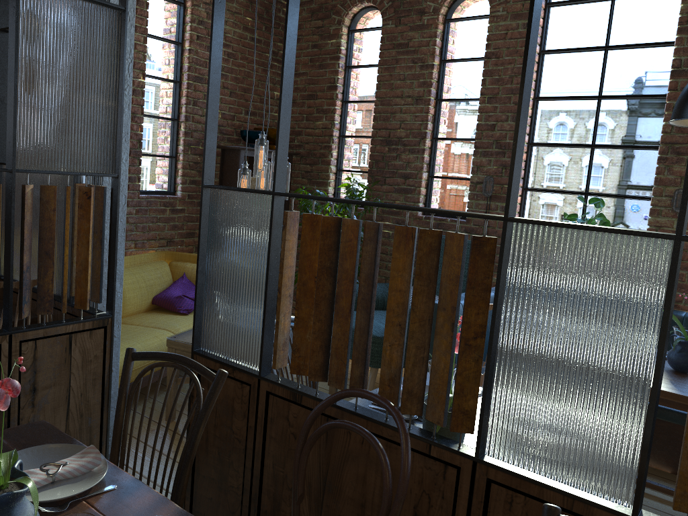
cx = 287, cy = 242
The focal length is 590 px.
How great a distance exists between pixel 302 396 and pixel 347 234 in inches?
20.5

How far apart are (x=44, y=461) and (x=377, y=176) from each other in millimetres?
4014

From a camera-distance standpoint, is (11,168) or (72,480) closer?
(72,480)

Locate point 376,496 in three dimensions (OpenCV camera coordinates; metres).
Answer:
(0.25, 0.71, 1.66)

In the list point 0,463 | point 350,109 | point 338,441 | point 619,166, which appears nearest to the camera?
point 0,463

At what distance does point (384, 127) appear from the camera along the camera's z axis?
501 cm

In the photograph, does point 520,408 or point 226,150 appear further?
point 226,150

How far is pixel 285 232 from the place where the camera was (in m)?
1.81

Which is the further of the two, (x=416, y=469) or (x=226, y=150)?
(x=226, y=150)

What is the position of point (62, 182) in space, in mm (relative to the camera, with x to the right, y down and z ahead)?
(-1029, -275, 2697)

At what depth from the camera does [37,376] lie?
2.29 meters

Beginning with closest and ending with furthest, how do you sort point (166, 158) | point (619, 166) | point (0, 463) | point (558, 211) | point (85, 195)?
point (0, 463) → point (85, 195) → point (619, 166) → point (558, 211) → point (166, 158)

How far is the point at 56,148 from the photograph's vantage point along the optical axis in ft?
7.34

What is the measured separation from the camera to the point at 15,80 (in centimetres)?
207

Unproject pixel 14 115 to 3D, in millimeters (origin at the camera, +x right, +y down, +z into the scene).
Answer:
(-963, -446, 2083)

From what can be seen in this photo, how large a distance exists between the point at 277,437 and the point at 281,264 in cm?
56

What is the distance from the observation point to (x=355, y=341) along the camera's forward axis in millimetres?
1694

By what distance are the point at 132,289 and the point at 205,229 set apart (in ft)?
7.75

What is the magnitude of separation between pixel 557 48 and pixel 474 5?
0.72m

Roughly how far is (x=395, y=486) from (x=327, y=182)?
13.1ft

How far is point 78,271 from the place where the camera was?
2397mm

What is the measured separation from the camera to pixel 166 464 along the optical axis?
172 cm

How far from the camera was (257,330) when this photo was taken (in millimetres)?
1955
